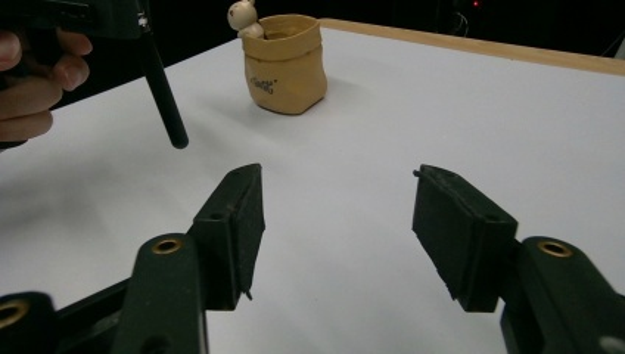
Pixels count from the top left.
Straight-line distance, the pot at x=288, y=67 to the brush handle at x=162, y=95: 130 mm.
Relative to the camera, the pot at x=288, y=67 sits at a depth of 293 mm.
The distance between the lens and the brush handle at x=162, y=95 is 196 mm.
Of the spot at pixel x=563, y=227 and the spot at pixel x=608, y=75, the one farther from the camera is the spot at pixel x=608, y=75.
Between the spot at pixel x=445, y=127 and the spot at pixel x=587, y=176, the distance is 102 mm.
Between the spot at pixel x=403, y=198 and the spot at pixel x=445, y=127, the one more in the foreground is the spot at pixel x=403, y=198.
